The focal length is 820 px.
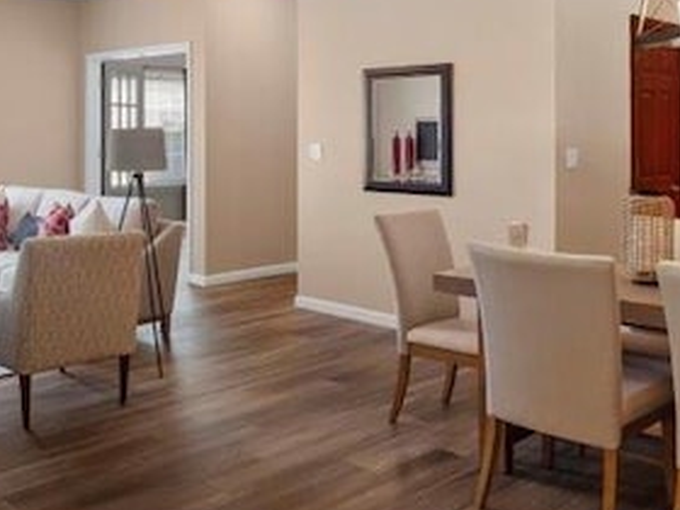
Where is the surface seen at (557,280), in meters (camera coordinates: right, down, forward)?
(0.67, 0.07, 2.83)

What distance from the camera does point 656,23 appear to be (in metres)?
3.34

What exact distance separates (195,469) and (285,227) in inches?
177

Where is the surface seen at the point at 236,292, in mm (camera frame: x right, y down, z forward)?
(-858, 301, 6774)

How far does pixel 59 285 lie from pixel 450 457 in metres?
1.81

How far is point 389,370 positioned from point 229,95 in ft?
10.5

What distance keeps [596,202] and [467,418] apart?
1925mm

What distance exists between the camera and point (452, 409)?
4.24 m

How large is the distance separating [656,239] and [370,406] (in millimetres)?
1508

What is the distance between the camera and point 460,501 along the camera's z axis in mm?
3235

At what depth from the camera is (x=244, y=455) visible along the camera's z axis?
11.5ft

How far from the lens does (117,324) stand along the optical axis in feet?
12.8

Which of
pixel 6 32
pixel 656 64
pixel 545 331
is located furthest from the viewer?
pixel 6 32

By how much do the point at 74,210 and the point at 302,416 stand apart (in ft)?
7.38

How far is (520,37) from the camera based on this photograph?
495cm

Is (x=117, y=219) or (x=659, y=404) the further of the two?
(x=117, y=219)

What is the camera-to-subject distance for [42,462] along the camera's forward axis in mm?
3282

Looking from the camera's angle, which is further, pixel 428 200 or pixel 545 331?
pixel 428 200

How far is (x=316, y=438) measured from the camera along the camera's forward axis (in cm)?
374

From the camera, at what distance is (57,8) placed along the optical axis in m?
7.56

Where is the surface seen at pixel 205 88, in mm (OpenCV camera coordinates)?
(-1135, -1402, 6788)

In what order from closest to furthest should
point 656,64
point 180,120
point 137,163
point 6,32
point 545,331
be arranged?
point 545,331, point 137,163, point 656,64, point 6,32, point 180,120
